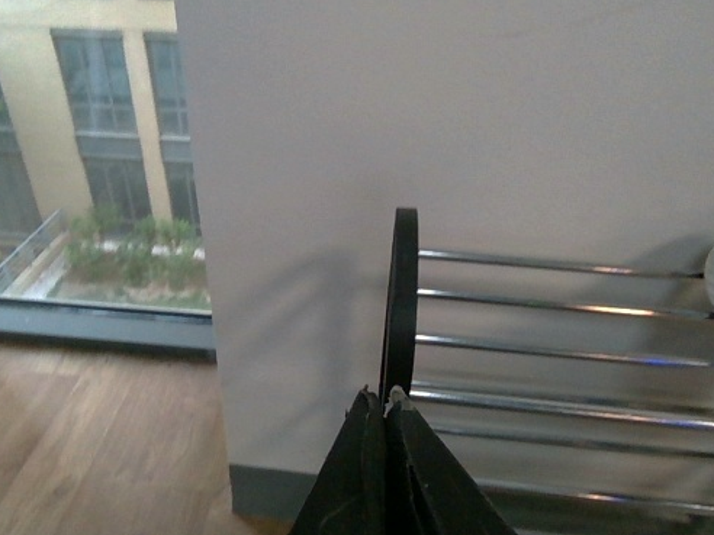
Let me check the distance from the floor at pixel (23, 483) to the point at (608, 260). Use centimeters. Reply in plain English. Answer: Taking depth into account, the floor at pixel (23, 483) and the point at (608, 260) are 86.8 cm apart.
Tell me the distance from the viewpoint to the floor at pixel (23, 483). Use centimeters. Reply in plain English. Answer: The camera is separated from the floor at pixel (23, 483) by 84.5 cm.
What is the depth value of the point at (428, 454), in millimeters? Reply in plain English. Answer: Measured from the camera, the point at (428, 454) is 79 mm away.
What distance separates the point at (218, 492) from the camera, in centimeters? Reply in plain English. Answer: The camera is separated from the point at (218, 492) by 84.3 cm.
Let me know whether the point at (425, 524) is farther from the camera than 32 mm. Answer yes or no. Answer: Yes.
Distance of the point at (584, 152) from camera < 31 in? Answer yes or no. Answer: Yes.
